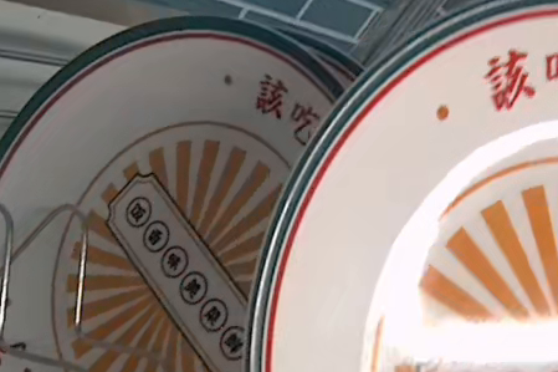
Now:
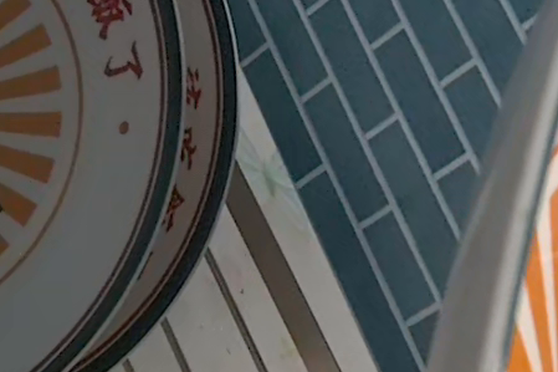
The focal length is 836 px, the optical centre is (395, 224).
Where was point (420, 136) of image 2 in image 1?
out of view
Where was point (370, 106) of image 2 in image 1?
hidden
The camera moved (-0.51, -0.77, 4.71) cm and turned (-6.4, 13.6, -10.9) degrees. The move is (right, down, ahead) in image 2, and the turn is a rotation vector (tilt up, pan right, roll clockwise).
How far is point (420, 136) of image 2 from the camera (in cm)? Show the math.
In image 1: out of view, so can't triangulate
Estimated depth ≈ 74.0 cm
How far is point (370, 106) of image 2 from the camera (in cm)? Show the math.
In image 1: hidden, so can't triangulate
Estimated depth ≈ 75.8 cm
